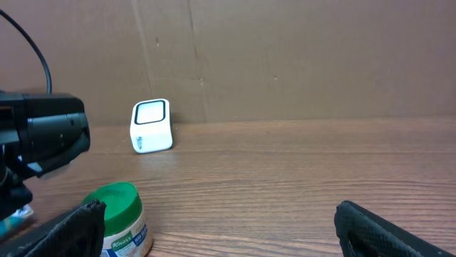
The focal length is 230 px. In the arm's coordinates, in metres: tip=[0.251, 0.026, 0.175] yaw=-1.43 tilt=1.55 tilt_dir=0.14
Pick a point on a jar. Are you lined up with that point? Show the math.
Jar: pixel (127, 240)
Going straight down, the gripper lands: below the image
Error right in the image ≈ -0.125 m
Error up in the image ≈ 0.107 m
Image right, in the arm's axes = (cos(yaw), sin(yaw)) = (cos(-1.43), sin(-1.43)) = (0.140, -0.990)
Image up, in the arm's axes = (-sin(yaw), cos(yaw)) = (0.990, 0.140)
Move = error right × image right + error up × image up = -0.125 × (0.140, -0.990) + 0.107 × (0.990, 0.140) = (0.088, 0.139) m
Target = tip + move = (0.251, 0.026) + (0.088, 0.139) = (0.339, 0.165) m
Distance to move = √(0.088² + 0.139²) = 0.165 m
Lined up (within 0.02 m)? 0.165 ≥ 0.02, so no
